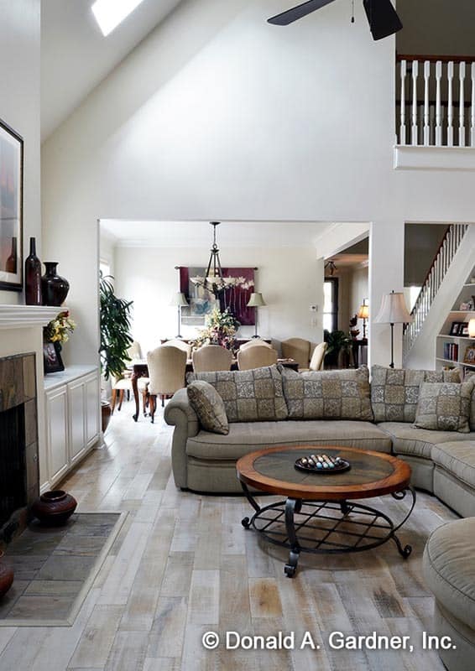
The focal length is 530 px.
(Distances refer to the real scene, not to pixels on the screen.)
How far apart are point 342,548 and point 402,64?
15.3 feet

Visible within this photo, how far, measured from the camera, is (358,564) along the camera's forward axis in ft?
9.29

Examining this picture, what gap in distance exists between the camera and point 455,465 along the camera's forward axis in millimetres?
3395

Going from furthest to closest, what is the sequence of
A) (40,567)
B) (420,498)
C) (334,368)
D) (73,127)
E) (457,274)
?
1. (334,368)
2. (457,274)
3. (73,127)
4. (420,498)
5. (40,567)

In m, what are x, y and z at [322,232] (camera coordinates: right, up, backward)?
(1.34, 1.62, -8.37)

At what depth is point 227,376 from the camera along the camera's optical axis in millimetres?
4453

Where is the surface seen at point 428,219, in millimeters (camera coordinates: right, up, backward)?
(1926, 1172, -5348)

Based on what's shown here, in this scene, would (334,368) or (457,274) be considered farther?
(334,368)

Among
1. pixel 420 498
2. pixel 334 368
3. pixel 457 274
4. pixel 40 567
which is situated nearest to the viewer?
pixel 40 567

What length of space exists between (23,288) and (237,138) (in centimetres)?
280

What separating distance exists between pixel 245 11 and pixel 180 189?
1875 mm

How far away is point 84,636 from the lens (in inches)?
86.2

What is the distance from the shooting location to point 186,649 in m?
2.11

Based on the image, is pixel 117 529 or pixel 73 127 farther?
pixel 73 127

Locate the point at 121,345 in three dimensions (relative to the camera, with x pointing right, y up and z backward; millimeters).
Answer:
(-1224, -102, -5582)

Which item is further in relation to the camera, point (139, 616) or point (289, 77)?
point (289, 77)

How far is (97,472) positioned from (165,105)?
3.51 m

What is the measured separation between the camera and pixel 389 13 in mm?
3223

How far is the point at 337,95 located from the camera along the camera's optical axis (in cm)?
530

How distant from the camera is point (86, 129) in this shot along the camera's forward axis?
514 centimetres

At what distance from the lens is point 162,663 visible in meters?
2.02

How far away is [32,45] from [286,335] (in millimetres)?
6697

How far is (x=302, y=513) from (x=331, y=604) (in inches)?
38.1
